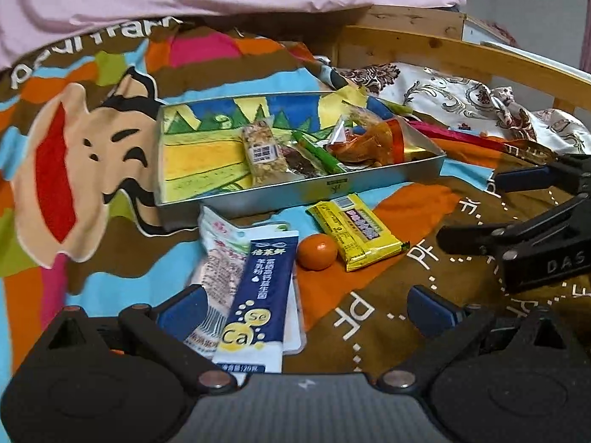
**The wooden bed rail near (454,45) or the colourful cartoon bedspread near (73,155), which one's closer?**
colourful cartoon bedspread

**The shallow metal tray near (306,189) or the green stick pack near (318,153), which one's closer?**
shallow metal tray

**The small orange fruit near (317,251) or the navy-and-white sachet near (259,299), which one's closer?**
navy-and-white sachet

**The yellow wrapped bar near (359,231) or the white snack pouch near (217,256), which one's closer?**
white snack pouch

